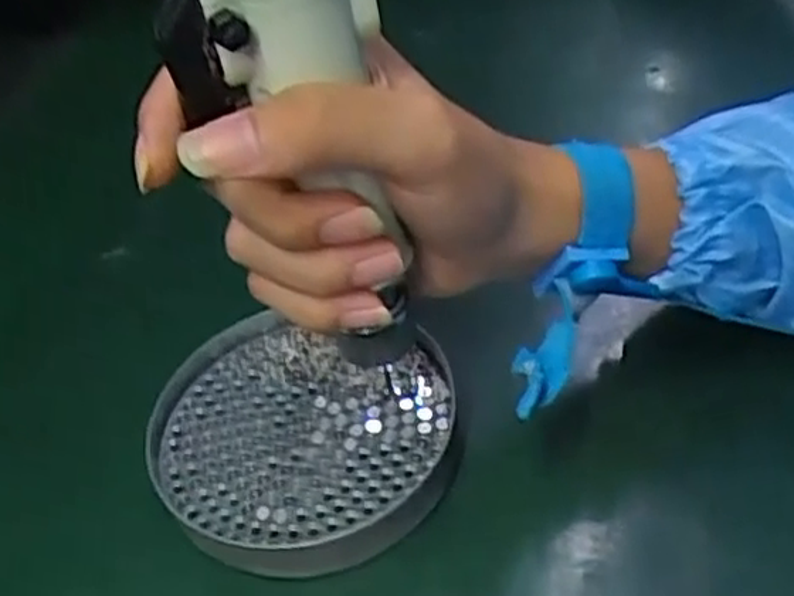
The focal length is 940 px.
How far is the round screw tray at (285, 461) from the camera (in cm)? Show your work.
Edge pixels: (145, 445), (462, 445)
Real span ≈ 11.8 cm
Span in pixels = 462 - 145 = 317 px
Distance = focal length * real span / span in pixels = 940 * 11.8 / 317 = 35.0 cm
